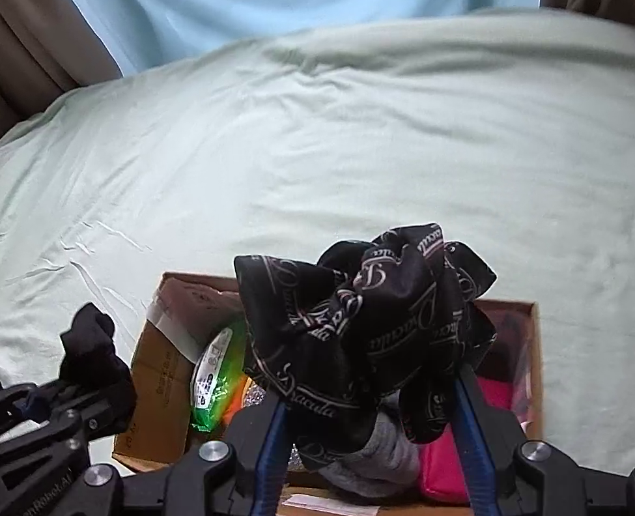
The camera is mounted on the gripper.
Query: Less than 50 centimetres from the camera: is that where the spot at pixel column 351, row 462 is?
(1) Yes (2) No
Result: (1)
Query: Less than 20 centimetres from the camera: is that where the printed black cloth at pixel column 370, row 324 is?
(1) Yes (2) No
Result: (1)
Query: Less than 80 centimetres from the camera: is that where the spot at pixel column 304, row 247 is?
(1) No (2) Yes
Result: (2)
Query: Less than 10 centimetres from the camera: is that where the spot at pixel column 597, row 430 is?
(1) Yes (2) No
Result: (2)
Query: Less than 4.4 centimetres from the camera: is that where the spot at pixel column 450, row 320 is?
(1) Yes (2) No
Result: (2)
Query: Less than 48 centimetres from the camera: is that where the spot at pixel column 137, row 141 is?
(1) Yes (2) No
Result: (2)
